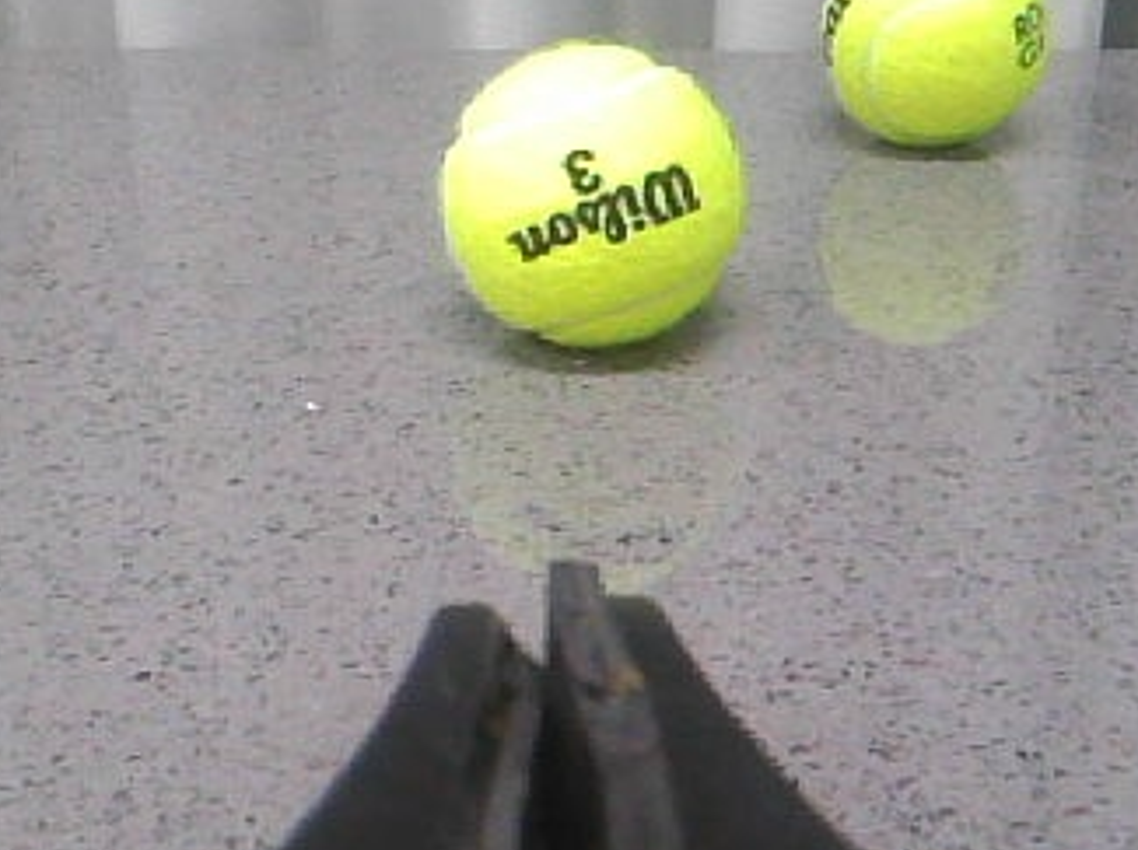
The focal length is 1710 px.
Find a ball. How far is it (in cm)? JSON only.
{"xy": [590, 176], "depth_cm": 35.5}
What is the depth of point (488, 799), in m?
0.090
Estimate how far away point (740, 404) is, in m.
0.359
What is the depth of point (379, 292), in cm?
42.0
